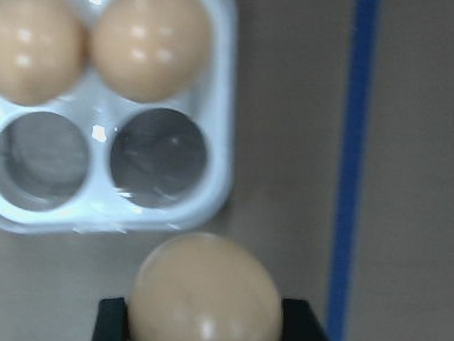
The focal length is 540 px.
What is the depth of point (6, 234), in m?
0.25
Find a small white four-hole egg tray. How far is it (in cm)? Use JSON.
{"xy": [99, 104], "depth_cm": 20.8}
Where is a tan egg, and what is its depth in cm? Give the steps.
Pixel: (207, 318)
Edges: (128, 321), (282, 321)
Size in pixels = 282 − 128 = 154 px
Actual size ≈ 3.9 cm
Depth = focal length × actual size / size in pixels = 540 × 3.9 / 154 = 13.7 cm
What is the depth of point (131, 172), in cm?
22.3
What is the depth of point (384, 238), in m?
0.25
